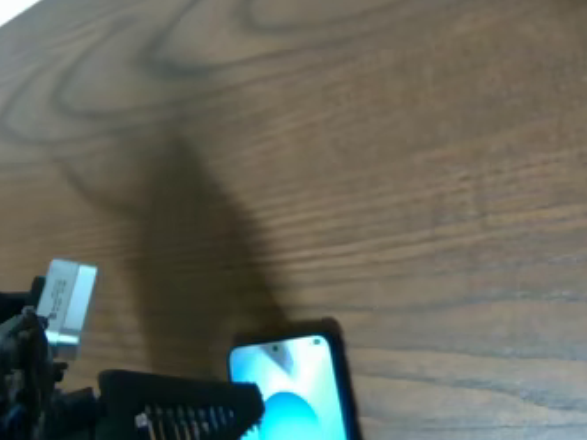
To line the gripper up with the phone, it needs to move 14 mm to the left.
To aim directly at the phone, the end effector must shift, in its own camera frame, down.
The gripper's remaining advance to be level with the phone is 157 mm.
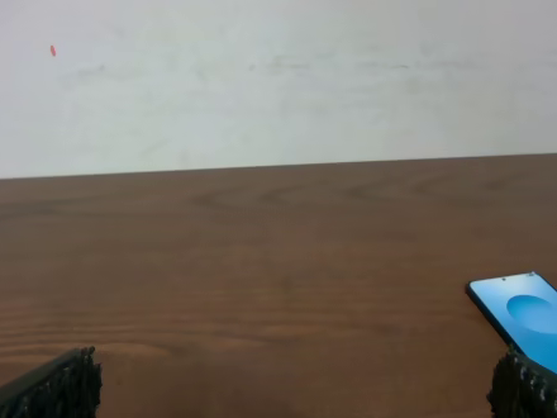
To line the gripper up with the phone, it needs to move 193 mm to the right.
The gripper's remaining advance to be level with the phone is 191 mm.
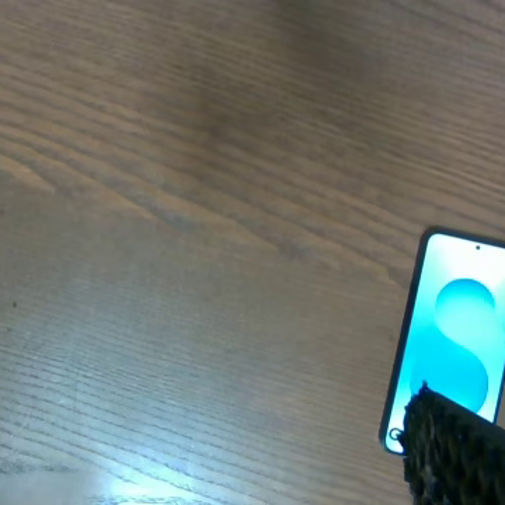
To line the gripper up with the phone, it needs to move 190 mm to the right.
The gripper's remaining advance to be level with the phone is 196 mm.
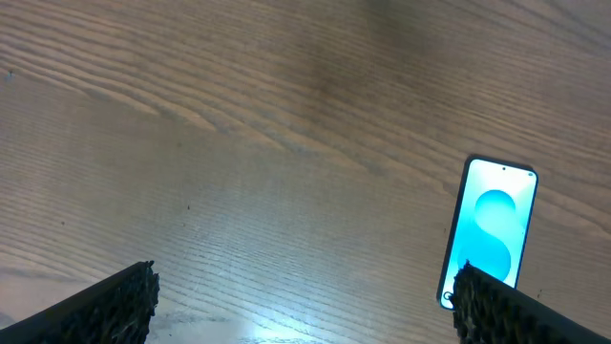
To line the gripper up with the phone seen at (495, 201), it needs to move 192 mm to the right.
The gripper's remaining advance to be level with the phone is 200 mm.
